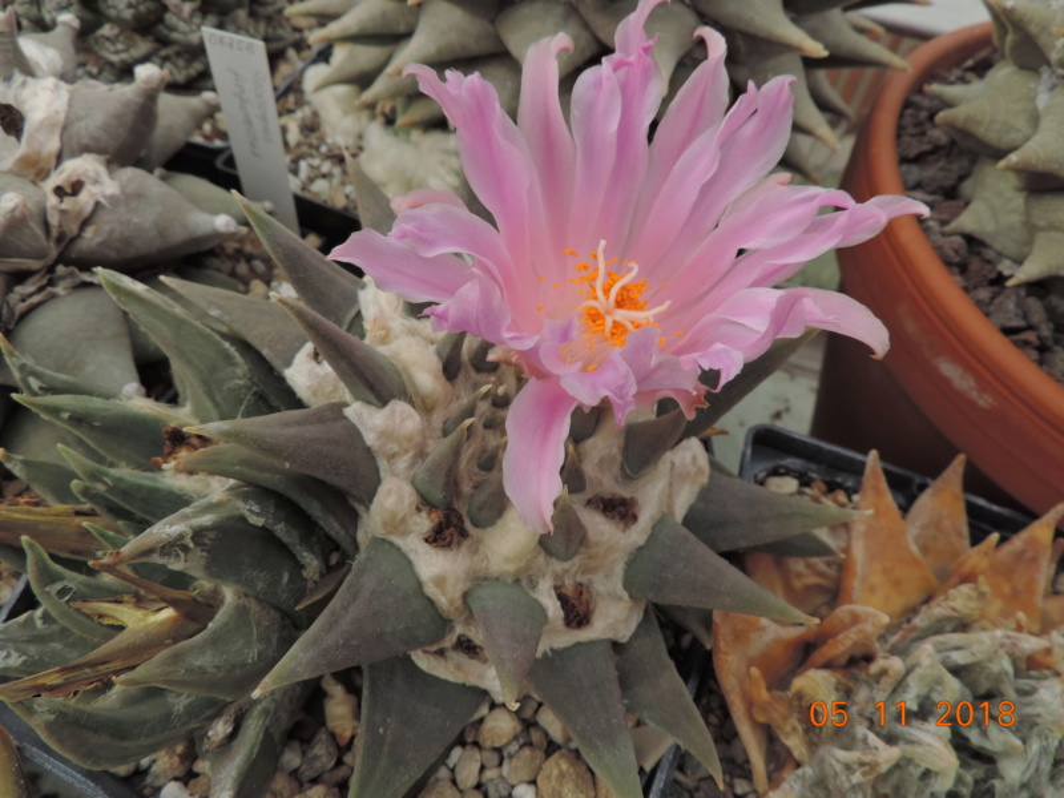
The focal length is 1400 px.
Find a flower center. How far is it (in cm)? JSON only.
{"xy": [612, 299], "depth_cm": 22.4}
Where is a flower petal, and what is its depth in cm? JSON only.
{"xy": [547, 134], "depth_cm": 22.6}
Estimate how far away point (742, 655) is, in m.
0.269
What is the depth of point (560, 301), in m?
0.239
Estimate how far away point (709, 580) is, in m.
0.235
